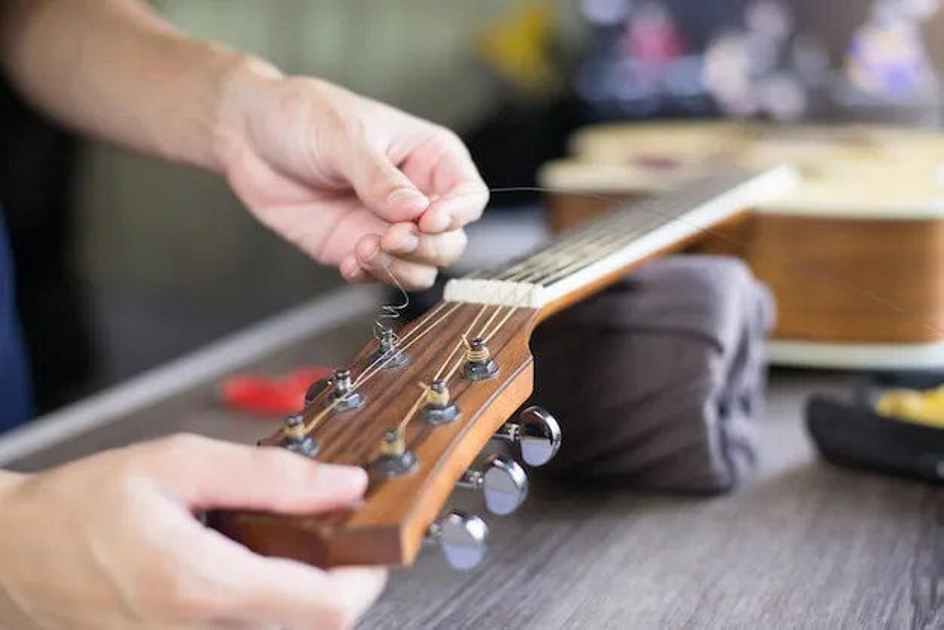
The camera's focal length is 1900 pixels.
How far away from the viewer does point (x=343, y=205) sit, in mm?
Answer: 1163 mm.
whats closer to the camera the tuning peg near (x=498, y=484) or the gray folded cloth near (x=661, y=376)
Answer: The tuning peg.
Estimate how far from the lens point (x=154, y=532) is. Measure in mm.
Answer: 802 mm.
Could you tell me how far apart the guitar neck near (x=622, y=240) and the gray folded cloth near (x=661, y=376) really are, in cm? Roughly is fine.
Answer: 9 cm.
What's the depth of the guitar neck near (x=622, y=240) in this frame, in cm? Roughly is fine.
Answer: 118 cm.
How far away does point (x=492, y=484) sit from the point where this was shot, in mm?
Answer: 876 mm.
